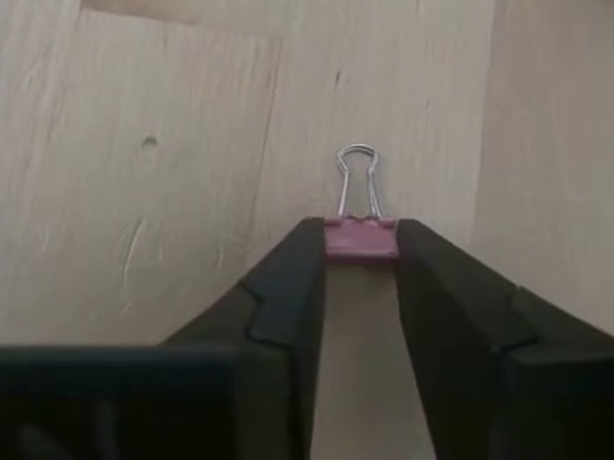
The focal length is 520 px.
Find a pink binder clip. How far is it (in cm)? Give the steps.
Pixel: (359, 236)
Opposite edges: (362, 145), (362, 263)
Size in pixels = 263 - 145 = 118 px
Real size ≈ 2.5 cm
Depth = focal length · real size / size in pixels = 520 · 2.5 / 118 = 11.0 cm
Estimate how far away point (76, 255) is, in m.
0.105
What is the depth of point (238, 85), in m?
0.112
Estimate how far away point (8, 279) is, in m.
0.104
